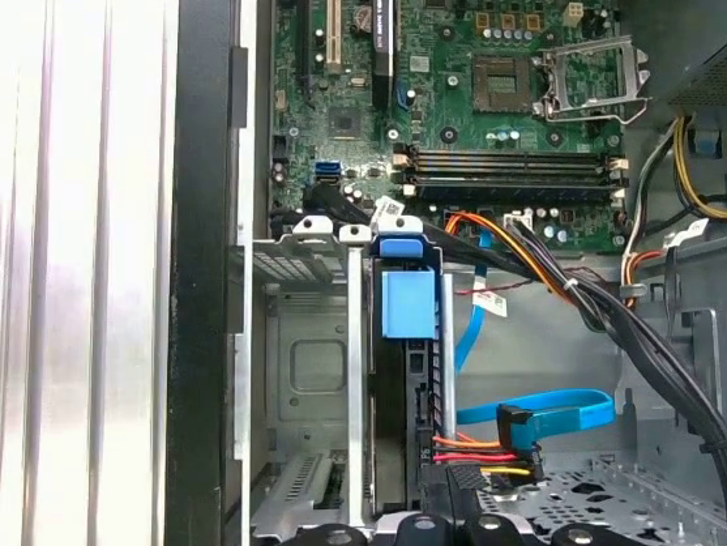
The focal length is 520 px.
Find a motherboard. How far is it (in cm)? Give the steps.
Position in the image: (445, 93)
Opposite edges: (272, 107), (633, 112)
Size in the image = sqrt((633 - 272)**2 + (112 - 107)**2) = 361 px
Physical size ~ 24.4 cm
Distance = focal length * physical size / size in the image = 520 * 24.4 / 361 = 35.1 cm
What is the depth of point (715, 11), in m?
0.279
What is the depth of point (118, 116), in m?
0.355
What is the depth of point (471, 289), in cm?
30.9
